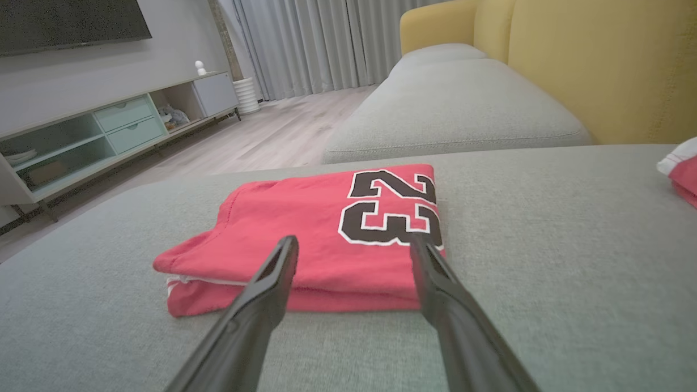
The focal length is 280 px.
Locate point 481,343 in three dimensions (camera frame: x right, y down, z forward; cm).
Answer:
(3.1, 3.4, 6.0)

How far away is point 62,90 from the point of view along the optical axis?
1.844 metres

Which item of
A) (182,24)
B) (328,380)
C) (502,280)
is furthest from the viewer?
(182,24)

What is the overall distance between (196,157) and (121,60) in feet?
3.351

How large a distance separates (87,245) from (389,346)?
0.412m

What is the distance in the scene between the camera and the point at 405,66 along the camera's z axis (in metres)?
1.632

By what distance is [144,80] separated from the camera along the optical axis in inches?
94.84

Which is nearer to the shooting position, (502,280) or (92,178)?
(502,280)

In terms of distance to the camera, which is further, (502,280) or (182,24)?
(182,24)

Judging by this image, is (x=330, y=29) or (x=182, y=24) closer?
(x=182, y=24)

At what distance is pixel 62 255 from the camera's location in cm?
34.3

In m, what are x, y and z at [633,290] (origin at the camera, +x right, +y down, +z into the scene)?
(0.174, 0.057, 0.158)

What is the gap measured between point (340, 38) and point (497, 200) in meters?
3.711

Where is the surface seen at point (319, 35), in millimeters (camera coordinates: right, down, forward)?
(-342, -1914, 3497)

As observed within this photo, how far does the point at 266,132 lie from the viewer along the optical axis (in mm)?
2394

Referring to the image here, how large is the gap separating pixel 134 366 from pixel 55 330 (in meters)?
0.118

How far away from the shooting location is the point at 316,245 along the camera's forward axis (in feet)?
0.670

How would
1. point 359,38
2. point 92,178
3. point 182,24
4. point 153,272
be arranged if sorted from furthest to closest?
1. point 359,38
2. point 182,24
3. point 92,178
4. point 153,272

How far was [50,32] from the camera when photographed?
67.80 inches

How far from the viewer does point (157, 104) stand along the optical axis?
2455 millimetres

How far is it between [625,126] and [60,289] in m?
0.853

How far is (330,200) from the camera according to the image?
9.41 inches

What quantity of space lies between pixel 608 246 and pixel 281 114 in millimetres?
3018
